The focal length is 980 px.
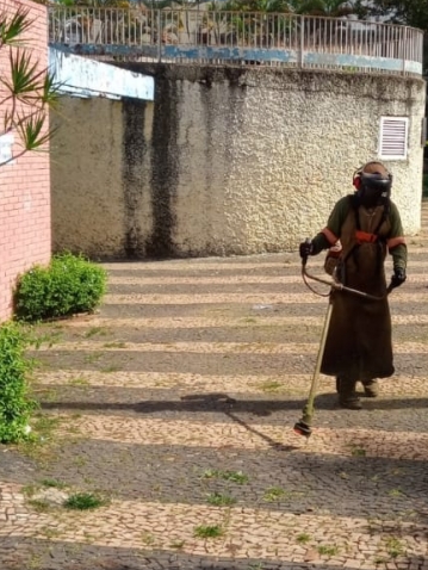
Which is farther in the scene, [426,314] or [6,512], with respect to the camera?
[426,314]

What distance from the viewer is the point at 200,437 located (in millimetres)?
6237

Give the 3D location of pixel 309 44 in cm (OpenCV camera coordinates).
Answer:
(143, -360, 1449)

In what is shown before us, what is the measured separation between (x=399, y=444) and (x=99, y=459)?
185 centimetres

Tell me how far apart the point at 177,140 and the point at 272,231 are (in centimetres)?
202

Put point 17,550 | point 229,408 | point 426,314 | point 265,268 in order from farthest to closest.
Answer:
1. point 265,268
2. point 426,314
3. point 229,408
4. point 17,550

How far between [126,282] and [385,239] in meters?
6.07

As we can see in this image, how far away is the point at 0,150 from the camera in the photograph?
8775mm

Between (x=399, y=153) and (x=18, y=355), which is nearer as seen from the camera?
(x=18, y=355)

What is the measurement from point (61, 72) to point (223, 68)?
13.2 feet

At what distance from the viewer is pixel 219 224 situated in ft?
47.3

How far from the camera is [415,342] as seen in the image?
29.8 feet

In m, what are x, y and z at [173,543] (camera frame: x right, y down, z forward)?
(-0.18, 1.17, 4.53)

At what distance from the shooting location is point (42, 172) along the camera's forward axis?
10.0m

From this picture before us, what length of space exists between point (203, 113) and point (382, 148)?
3.11 metres

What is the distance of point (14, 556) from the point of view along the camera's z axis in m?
4.36

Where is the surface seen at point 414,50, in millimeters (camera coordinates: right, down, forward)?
(3369, -3945, 16188)

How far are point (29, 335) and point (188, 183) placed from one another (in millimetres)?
5547

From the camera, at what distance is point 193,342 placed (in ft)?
30.0

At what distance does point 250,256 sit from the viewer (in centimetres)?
1460

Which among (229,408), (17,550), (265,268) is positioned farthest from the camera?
(265,268)

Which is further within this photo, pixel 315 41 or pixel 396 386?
pixel 315 41

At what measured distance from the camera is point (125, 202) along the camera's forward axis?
46.6 ft
